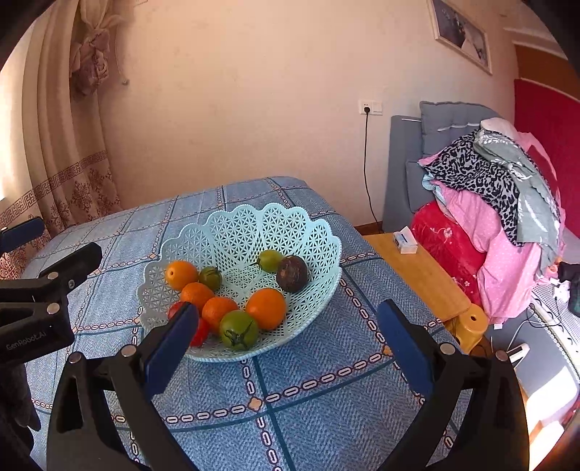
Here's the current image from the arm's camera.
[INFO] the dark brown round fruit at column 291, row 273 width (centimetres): 3.6
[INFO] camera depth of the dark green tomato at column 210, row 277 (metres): 0.241
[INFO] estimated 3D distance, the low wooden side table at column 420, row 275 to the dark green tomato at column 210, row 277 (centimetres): 91.4
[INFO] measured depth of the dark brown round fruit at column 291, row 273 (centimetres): 22.2
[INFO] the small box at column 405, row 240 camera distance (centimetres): 98.7
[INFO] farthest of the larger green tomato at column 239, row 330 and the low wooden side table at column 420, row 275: low wooden side table
